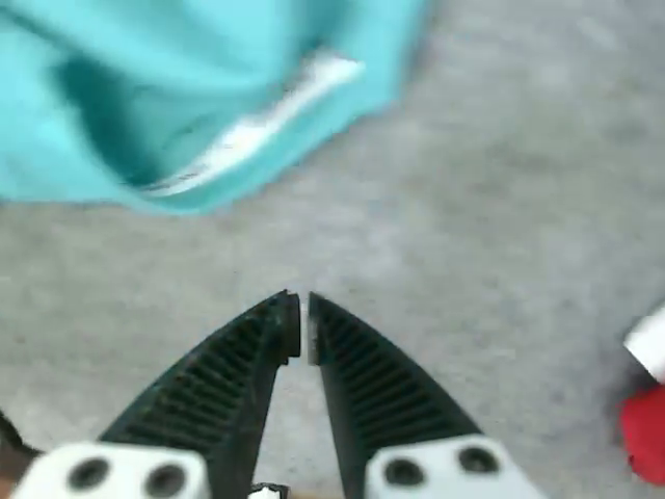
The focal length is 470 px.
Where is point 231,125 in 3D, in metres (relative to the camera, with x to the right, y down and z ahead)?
(-0.031, -0.038, 0.152)

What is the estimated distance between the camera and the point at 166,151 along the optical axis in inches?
6.24

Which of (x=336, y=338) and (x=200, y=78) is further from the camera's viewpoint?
(x=200, y=78)

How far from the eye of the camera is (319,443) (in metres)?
0.245

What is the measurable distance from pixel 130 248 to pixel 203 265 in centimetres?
2.8

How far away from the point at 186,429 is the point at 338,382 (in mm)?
33

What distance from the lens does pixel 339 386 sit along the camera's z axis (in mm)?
100

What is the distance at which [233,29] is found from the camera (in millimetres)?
133

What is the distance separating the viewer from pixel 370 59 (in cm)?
13.8

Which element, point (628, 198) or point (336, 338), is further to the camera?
point (628, 198)

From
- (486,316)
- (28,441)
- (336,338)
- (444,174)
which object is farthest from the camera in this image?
(28,441)

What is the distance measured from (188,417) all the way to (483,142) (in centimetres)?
11.9

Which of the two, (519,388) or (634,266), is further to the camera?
(519,388)

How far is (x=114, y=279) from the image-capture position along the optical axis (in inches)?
7.59

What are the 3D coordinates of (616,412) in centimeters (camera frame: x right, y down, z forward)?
(13.5, 7.8, 22.0)

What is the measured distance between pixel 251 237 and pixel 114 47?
2.98 inches

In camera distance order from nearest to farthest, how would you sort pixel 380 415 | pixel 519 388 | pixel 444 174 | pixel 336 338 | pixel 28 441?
1. pixel 380 415
2. pixel 336 338
3. pixel 444 174
4. pixel 519 388
5. pixel 28 441

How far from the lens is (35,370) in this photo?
22.6cm

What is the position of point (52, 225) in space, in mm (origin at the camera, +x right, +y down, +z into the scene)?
(-104, -7, 180)

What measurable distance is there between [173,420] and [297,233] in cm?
9.8

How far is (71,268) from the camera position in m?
0.191

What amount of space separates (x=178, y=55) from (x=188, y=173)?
4.0cm

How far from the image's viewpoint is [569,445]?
23.5 centimetres
